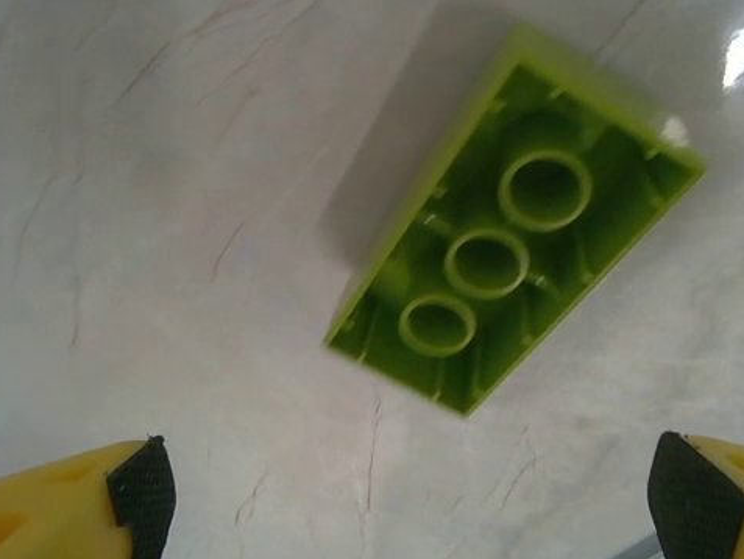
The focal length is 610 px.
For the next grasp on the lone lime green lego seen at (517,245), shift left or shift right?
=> right
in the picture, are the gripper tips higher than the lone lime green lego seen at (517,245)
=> no
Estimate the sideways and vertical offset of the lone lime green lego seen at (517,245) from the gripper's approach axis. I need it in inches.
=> 0.7 right / 1.1 up
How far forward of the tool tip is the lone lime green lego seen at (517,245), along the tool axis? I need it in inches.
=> 0.7
